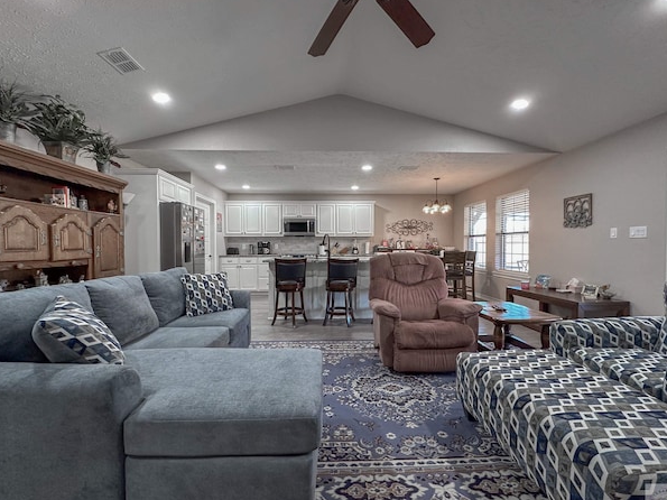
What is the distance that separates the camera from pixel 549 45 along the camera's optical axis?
2630 mm

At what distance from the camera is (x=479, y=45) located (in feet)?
9.21

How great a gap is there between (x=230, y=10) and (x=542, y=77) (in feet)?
9.63

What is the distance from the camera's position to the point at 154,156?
14.3 feet

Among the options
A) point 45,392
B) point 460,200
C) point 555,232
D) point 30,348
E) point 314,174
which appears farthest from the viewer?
point 460,200

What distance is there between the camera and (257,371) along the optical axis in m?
1.49

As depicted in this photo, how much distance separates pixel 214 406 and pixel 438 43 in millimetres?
3403

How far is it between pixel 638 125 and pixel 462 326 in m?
3.05

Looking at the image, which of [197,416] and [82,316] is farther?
[82,316]

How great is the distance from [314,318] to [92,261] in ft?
9.37

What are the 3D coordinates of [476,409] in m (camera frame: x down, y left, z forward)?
(0.91, -0.81, 1.73)

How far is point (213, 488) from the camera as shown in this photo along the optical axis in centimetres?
113

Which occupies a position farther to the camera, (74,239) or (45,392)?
(74,239)

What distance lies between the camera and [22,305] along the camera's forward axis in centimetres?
141

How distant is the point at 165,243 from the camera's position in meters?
4.20

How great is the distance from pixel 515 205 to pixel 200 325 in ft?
17.9

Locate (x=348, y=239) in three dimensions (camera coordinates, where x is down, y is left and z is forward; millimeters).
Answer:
(-275, -377, 8033)

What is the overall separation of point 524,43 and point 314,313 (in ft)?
12.9

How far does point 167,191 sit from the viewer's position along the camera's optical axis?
173 inches

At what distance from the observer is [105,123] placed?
355cm

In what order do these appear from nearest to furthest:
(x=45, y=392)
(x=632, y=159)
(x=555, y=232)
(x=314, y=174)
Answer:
(x=45, y=392) → (x=632, y=159) → (x=555, y=232) → (x=314, y=174)

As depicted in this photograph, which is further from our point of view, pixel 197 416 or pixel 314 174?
pixel 314 174

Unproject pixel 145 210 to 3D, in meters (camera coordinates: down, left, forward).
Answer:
(-0.54, 2.57, 4.13)
